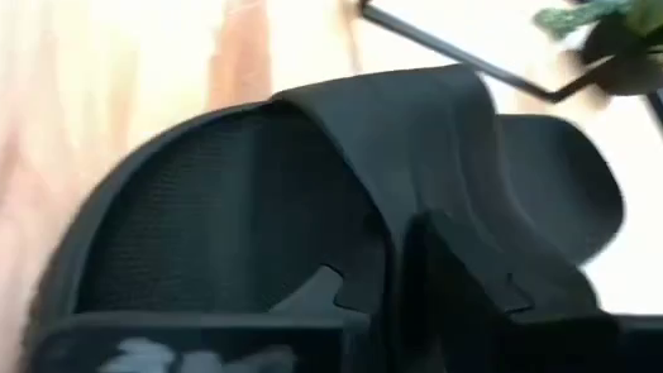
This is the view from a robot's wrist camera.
left-right and up-down from the gripper axis to the black slide @ column 275, row 194 = Left 1.4 in / up 0.3 in.
camera range to the black slide @ column 275, row 194 = 4.3 in.
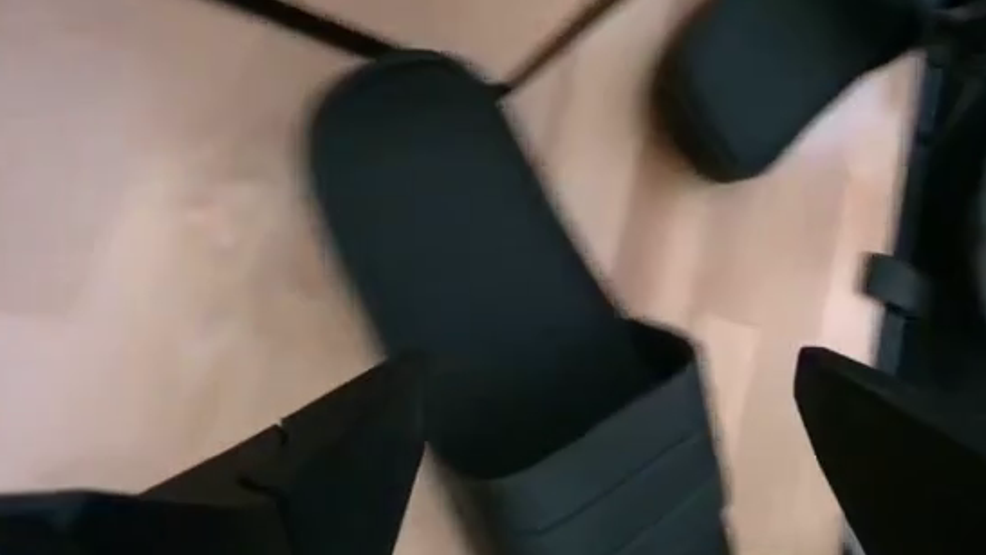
left-right and up-down from the gripper axis to the black slide @ column 811, row 17 = Right 4.6 in / up 2.9 in.
camera range to the black slide @ column 811, row 17 = 11.6 in.
